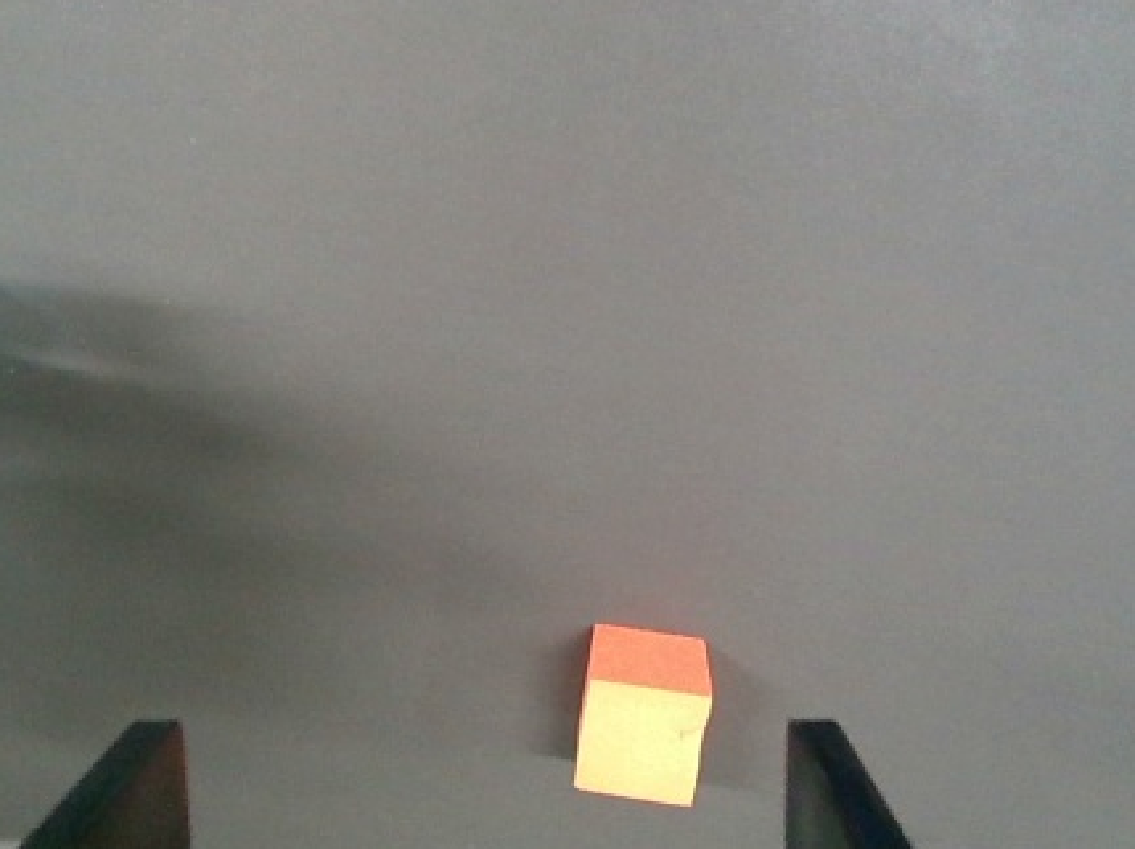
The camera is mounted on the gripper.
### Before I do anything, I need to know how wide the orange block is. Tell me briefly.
Something like 6.0 centimeters.

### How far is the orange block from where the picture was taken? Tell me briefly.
Roughly 49.3 centimeters from the viewpoint.

